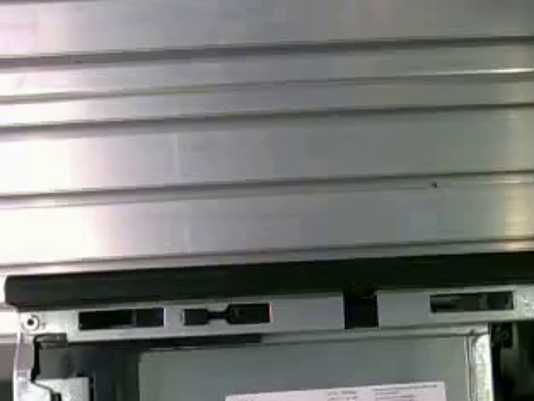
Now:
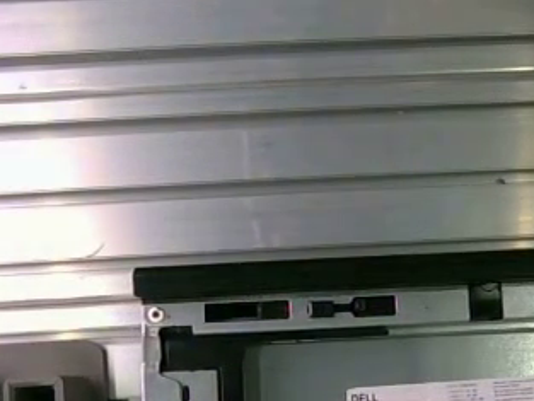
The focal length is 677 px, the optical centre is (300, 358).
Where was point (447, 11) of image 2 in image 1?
[379, 15]
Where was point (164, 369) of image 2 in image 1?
[36, 377]
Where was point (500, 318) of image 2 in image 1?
[377, 325]
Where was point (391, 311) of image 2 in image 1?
[265, 319]
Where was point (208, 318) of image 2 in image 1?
[83, 325]
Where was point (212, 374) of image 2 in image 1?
[84, 381]
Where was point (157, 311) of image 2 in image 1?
[32, 319]
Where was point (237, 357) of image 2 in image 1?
[111, 364]
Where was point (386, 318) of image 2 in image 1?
[260, 325]
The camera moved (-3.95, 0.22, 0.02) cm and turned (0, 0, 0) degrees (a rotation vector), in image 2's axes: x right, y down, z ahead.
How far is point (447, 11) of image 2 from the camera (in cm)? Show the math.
Match in image 1: (379, 15)
Lens distortion: small
With the camera's turn undone = (379, 15) rotated by (0, 0, 0) degrees = (379, 15)
Shift in x = 379 - 447 = -68 px
Pixels from centre = 379 - 300 = 79 px
Depth = (focal length * move right - pixels from centre * move ahead) / shift = (677 * (-3.95) - 79 * 0.02) / (-68) = (-2674.15 - 1.58) / (-68) = -2675.73 / (-68) = 39.3 cm
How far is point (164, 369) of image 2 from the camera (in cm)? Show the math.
Match in image 1: (36, 377)
Lens distortion: small
With the camera's turn undone = (36, 377) rotated by (0, 0, 0) degrees = (36, 377)
Shift in x = 36 - 164 = -128 px
Pixels from centre = 36 - 300 = -264 px
Depth = (focal length * move right - pixels from centre * move ahead) / shift = (677 * (-3.95) - (-264) * 0.02) / (-128) = (-2674.15 - (-5.28)) / (-128) = -2668.87 / (-128) = 20.9 cm
